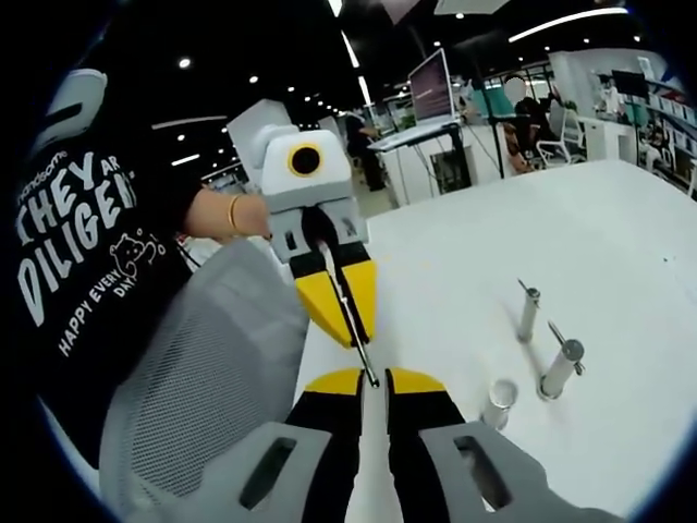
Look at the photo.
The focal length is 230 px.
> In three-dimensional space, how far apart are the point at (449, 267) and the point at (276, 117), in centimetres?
About 458.9 centimetres.
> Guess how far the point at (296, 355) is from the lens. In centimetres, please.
About 32.1 centimetres.
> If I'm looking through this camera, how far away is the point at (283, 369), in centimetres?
About 29.8 centimetres.
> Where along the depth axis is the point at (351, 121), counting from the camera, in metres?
About 3.377 metres.
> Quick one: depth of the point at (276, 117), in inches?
About 137.0 inches.
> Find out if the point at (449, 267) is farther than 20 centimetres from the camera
Yes.
